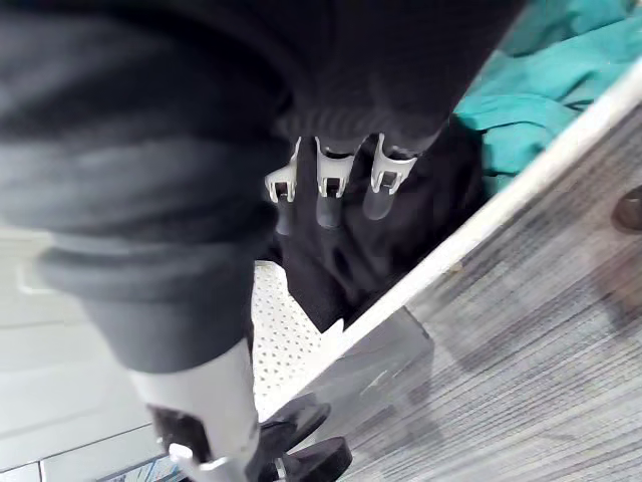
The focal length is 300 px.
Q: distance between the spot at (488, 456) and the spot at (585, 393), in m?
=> 0.239 metres
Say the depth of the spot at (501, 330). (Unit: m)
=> 0.585 metres
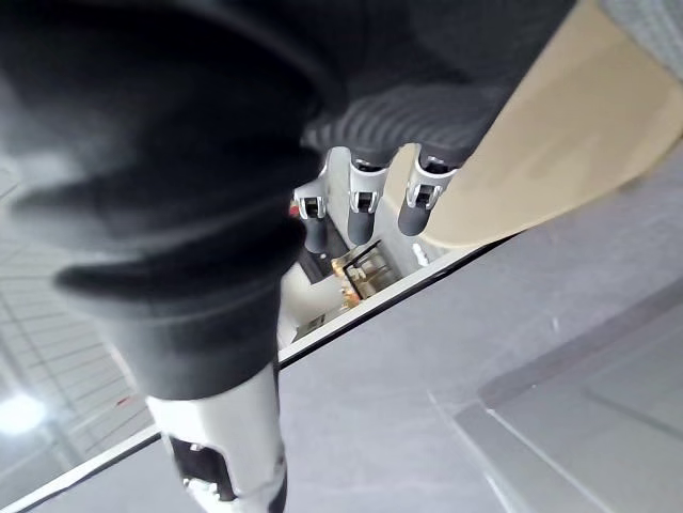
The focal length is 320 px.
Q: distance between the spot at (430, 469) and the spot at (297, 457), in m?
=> 0.130 metres
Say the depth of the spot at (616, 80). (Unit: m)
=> 0.203 metres
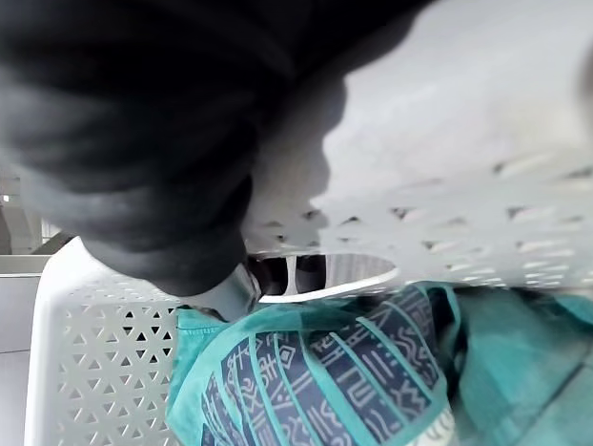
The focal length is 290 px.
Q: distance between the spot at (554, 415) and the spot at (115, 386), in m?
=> 0.237 metres
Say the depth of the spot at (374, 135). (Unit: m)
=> 0.057 metres
